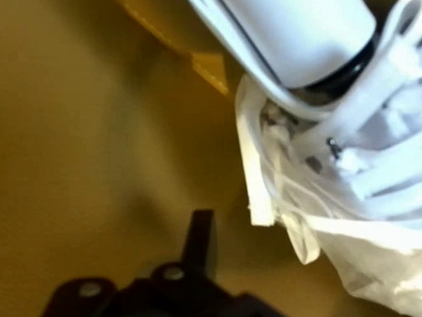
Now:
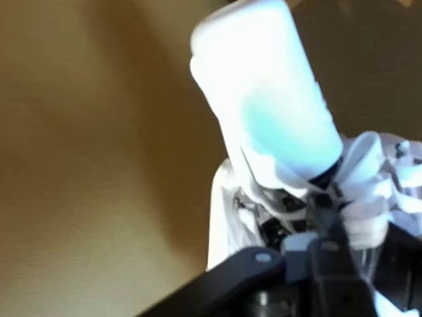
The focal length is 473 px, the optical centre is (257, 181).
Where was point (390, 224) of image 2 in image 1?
moved
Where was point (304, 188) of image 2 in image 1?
moved
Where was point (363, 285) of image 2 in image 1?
on the gripper
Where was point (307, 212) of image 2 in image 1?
moved
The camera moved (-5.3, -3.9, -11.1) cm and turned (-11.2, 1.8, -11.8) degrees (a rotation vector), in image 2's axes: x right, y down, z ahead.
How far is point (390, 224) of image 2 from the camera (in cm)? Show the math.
Match in image 1: it moved, so can't triangulate
Estimated depth ≈ 14.4 cm
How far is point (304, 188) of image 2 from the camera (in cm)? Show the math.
Match in image 1: it moved, so can't triangulate
Estimated depth ≈ 15.7 cm
